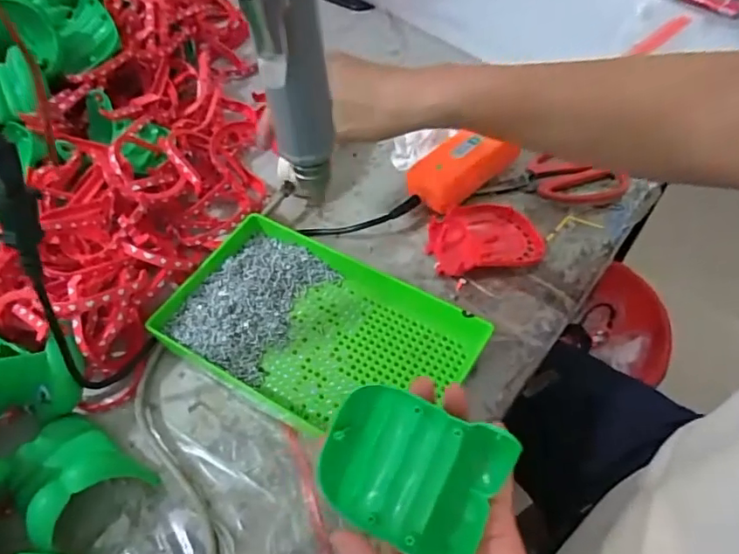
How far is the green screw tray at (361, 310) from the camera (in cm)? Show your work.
Edge pixels: (206, 260), (464, 380)
True size: about 23.8 cm
Size in pixels = sqrt((464 - 206)^2 + (380 - 260)^2) = 285 px
Focal length: about 540 px
Depth = focal length * true size / size in pixels = 540 * 23.8 / 285 = 45.1 cm
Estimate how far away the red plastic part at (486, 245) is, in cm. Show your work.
Edge pixels: (426, 249), (539, 231)
True size: about 10.6 cm
Size in pixels = sqrt((539 - 426)^2 + (249 - 231)^2) = 114 px
Depth = focal length * true size / size in pixels = 540 * 10.6 / 114 = 50.2 cm
